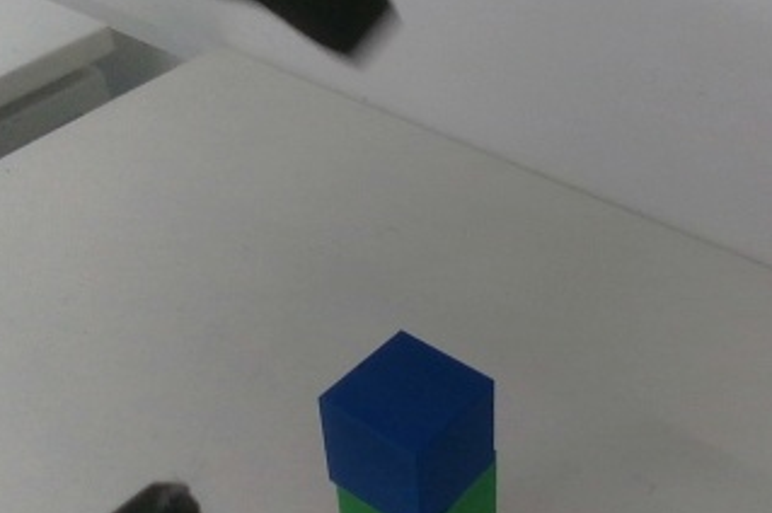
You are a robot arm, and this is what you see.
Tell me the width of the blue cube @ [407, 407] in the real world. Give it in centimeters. 7.1 cm
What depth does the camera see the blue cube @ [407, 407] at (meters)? 0.417 m
